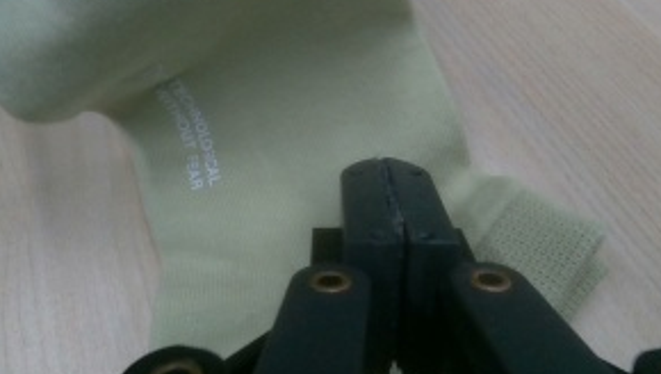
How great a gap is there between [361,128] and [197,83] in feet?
0.142

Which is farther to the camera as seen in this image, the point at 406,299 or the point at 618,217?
the point at 618,217

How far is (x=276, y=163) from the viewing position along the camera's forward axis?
0.113 meters

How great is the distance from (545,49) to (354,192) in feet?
0.288

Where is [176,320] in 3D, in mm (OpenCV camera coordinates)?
(-32, 28, 105)

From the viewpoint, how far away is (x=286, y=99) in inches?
4.75

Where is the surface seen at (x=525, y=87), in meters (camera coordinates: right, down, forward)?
(0.053, -0.027, 0.133)

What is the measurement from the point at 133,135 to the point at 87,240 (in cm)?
2.9

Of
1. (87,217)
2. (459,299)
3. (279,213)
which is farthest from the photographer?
(87,217)

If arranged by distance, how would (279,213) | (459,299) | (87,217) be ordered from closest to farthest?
(459,299) → (279,213) → (87,217)

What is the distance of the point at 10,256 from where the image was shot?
12.3 cm

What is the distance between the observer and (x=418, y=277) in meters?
0.071

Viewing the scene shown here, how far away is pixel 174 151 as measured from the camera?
124 millimetres

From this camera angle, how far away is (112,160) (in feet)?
0.436

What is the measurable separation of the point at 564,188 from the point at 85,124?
128 millimetres

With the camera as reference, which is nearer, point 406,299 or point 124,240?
point 406,299

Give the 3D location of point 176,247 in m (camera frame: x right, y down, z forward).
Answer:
(-0.037, 0.014, 0.120)

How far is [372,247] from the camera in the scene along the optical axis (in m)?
0.072

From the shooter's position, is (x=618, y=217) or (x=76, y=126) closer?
(x=618, y=217)

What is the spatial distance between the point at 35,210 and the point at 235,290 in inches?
2.58

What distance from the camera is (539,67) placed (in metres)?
0.136

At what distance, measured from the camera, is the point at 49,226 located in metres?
0.126

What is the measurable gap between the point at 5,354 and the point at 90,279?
0.075 feet
